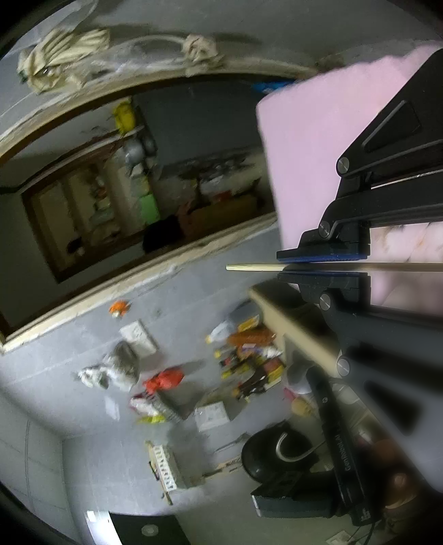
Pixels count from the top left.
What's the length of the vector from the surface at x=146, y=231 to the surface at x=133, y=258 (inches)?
11.4 inches
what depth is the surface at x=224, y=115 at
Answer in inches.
35.5 inches
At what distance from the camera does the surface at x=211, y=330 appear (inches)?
34.7 inches
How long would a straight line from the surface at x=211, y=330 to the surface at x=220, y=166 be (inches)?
51.9 inches
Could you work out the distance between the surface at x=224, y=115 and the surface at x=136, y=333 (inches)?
45.0 inches
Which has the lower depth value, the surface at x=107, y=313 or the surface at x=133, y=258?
the surface at x=107, y=313
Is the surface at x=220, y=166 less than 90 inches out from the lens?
yes
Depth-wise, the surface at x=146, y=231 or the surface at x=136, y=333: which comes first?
the surface at x=136, y=333
